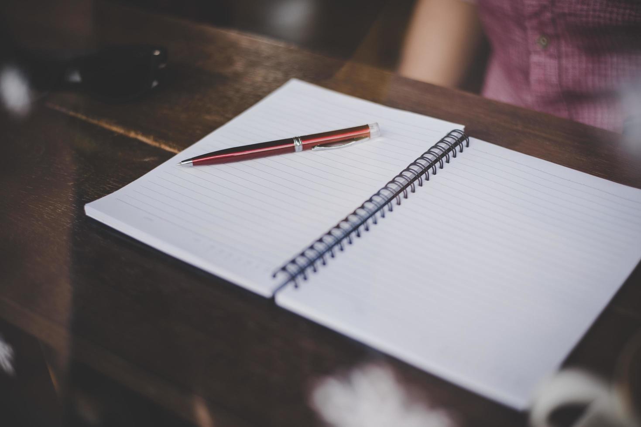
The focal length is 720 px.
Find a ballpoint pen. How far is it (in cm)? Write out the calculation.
Pixel: (289, 146)
Edges: (178, 163), (378, 130)
Size in pixels = √((378 - 178)² + (163 - 130)²) = 203 px
True size ≈ 13.9 cm
Depth = focal length × true size / size in pixels = 720 × 13.9 / 203 = 49.3 cm
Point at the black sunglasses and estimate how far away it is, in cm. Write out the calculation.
Pixel: (102, 72)
Edges: (30, 76), (163, 69)
Size in pixels = √((163 - 30)² + (76 - 69)²) = 133 px
True size ≈ 10.4 cm
Depth = focal length × true size / size in pixels = 720 × 10.4 / 133 = 56.3 cm
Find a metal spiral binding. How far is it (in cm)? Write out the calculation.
Pixel: (373, 208)
Edges: (279, 286), (465, 135)
Size in pixels = √((465 - 279)² + (286 - 135)²) = 240 px
True size ≈ 14.5 cm
Depth = focal length × true size / size in pixels = 720 × 14.5 / 240 = 43.5 cm
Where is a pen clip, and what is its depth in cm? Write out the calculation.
Pixel: (339, 144)
Edges: (311, 148), (368, 138)
Size in pixels = √((368 - 311)² + (148 - 138)²) = 58 px
True size ≈ 4.0 cm
Depth = focal length × true size / size in pixels = 720 × 4.0 / 58 = 49.7 cm
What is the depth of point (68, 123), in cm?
53.7
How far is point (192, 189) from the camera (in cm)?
46.1
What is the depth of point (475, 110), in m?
0.546
